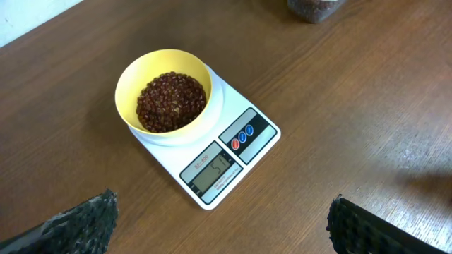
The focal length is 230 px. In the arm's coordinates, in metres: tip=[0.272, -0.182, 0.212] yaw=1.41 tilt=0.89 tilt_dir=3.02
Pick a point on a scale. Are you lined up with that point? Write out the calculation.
Scale: at (248, 134)
Spot straight below the gripper: (232, 224)
Error right in the image ≈ 0.023 m
Error up in the image ≈ 0.118 m
Image right, in the arm's axes = (cos(yaw), sin(yaw)) = (cos(1.41), sin(1.41)) = (0.160, 0.987)
Image up, in the arm's axes = (-sin(yaw), cos(yaw)) = (-0.987, 0.160)
Move = error right × image right + error up × image up = 0.023 × (0.160, 0.987) + 0.118 × (-0.987, 0.160) = (-0.113, 0.042) m
Goal = tip + move = (0.272, -0.182) + (-0.113, 0.042) = (0.159, -0.140) m
Length of the move = √((-0.113)² + 0.042²) = 0.121 m
Lined up (within 0.02 m)? 0.121 ≥ 0.02, so no
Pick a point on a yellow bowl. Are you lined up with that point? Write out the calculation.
Yellow bowl: at (131, 74)
Spot straight below the gripper: (232, 224)
Error right in the image ≈ -0.131 m
Error up in the image ≈ 0.177 m
Image right, in the arm's axes = (cos(yaw), sin(yaw)) = (cos(1.41), sin(1.41)) = (0.160, 0.987)
Image up, in the arm's axes = (-sin(yaw), cos(yaw)) = (-0.987, 0.160)
Move = error right × image right + error up × image up = -0.131 × (0.160, 0.987) + 0.177 × (-0.987, 0.160) = (-0.196, -0.101) m
Goal = tip + move = (0.272, -0.182) + (-0.196, -0.101) = (0.076, -0.283) m
Length of the move = √((-0.196)² + (-0.101)²) = 0.220 m
Lined up (within 0.02 m)? 0.220 ≥ 0.02, so no
